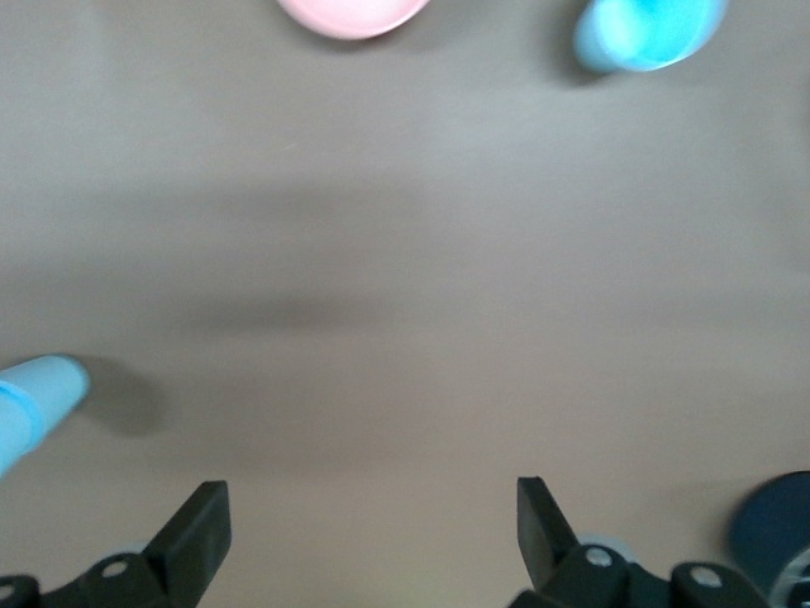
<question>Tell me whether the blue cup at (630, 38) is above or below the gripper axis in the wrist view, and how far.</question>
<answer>For the arm to point straight at the blue cup at (630, 38), its up/down shift in the gripper's own frame is 250 millimeters up.</answer>
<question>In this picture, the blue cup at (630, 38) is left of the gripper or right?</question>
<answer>Compared with the jaws, the blue cup at (630, 38) is off to the right.</answer>
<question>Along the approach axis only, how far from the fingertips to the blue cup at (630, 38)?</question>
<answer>Projected onto the approach axis, the distance from the fingertips to the blue cup at (630, 38) comes to 262 millimeters.</answer>
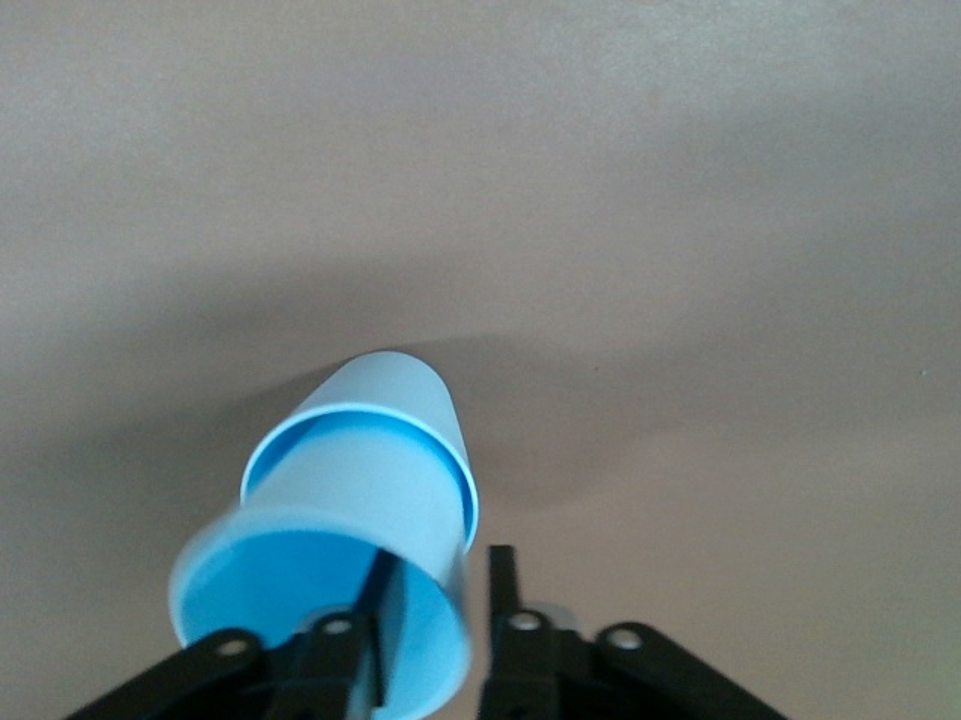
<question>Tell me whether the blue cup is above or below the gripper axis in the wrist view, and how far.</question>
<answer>For the arm to point straight at the blue cup, its up/down shift in the gripper's own frame is 31 millimeters up.</answer>
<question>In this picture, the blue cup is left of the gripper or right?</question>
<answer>Compared with the jaws, the blue cup is off to the left.</answer>
